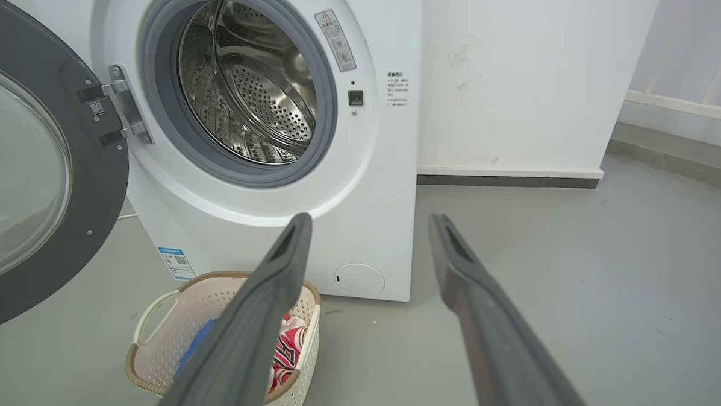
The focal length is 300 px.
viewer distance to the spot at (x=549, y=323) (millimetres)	641
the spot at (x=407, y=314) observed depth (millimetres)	684
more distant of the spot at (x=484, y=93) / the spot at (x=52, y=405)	spot at (x=484, y=93)
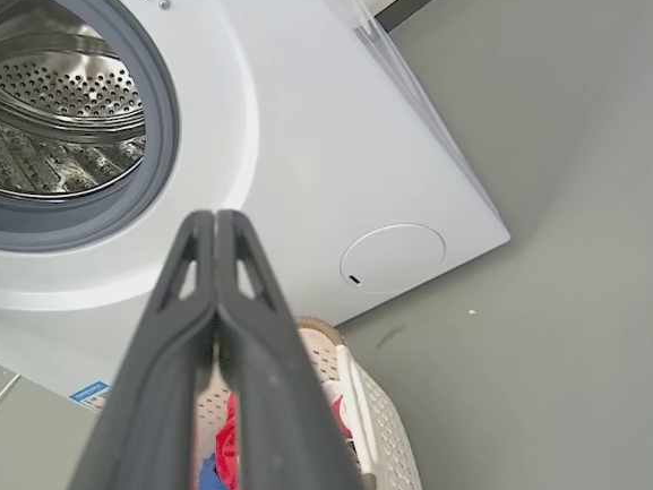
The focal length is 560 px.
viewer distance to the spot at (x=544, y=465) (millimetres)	550
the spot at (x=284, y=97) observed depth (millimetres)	478
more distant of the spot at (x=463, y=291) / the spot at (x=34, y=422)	spot at (x=34, y=422)
